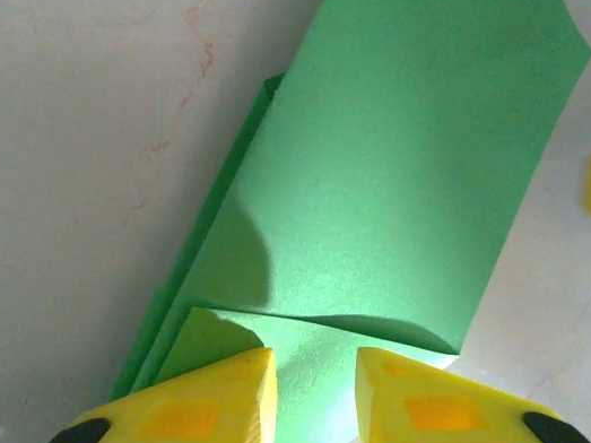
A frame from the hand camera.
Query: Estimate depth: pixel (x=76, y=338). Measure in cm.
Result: 8.7cm
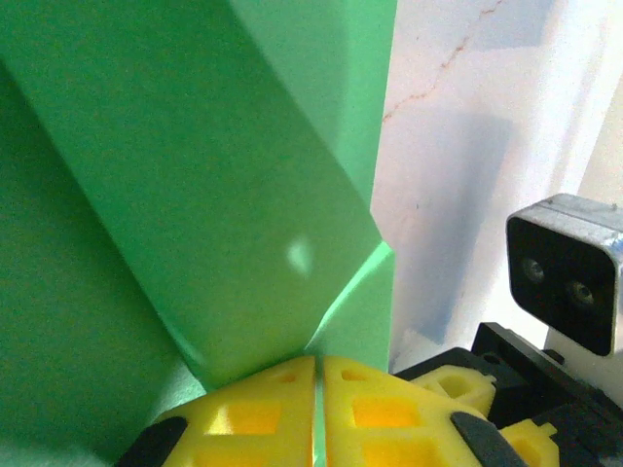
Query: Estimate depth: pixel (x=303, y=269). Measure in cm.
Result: 8.1cm
